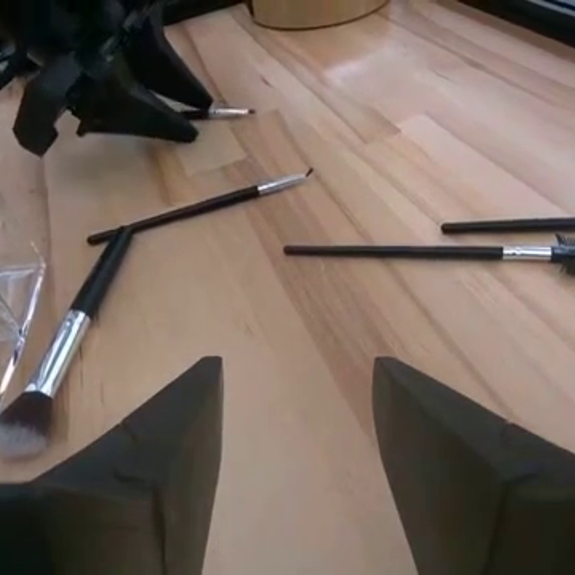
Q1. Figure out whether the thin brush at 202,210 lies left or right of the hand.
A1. Left, as far as I can tell.

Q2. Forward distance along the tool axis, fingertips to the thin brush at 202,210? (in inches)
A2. Roughly 8 inches ahead of the tips.

